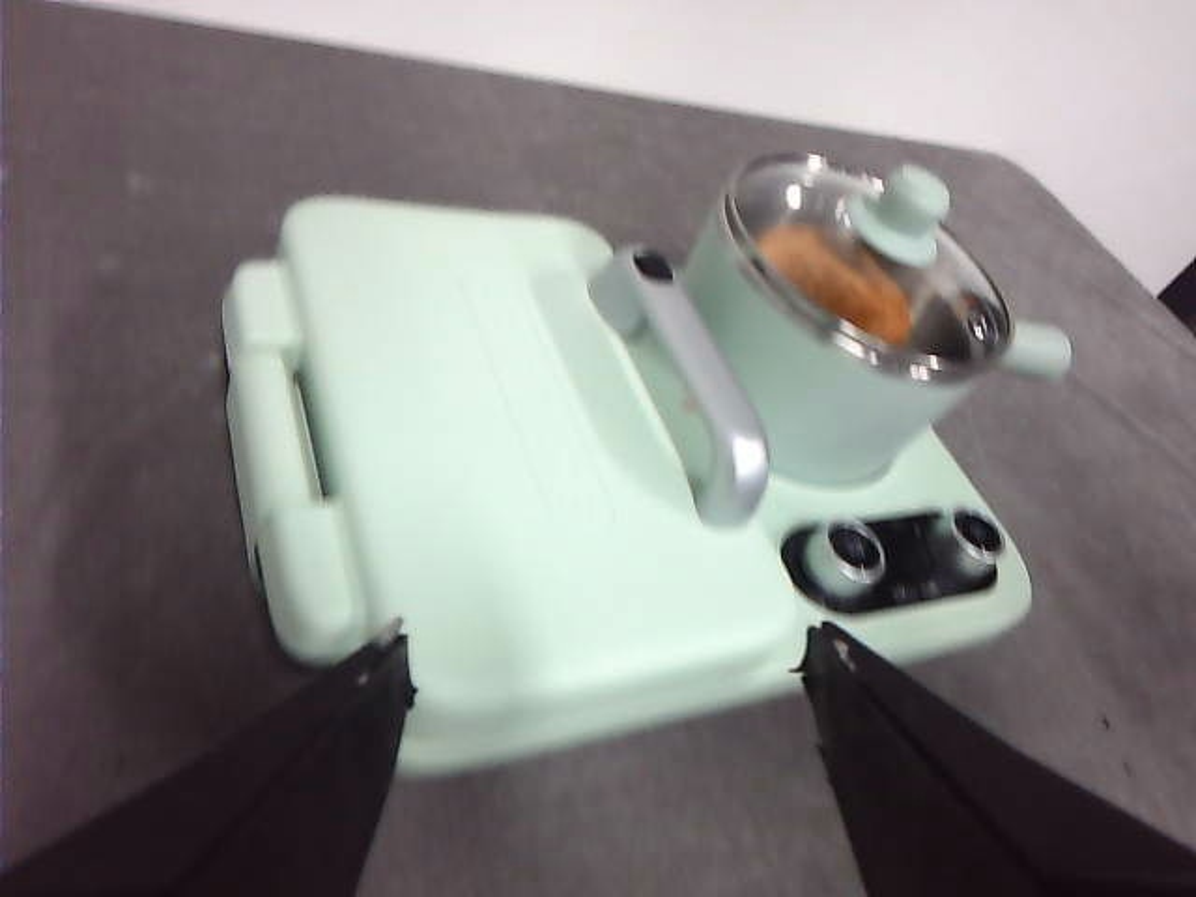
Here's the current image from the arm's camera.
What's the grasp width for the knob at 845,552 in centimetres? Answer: 3.4 centimetres.
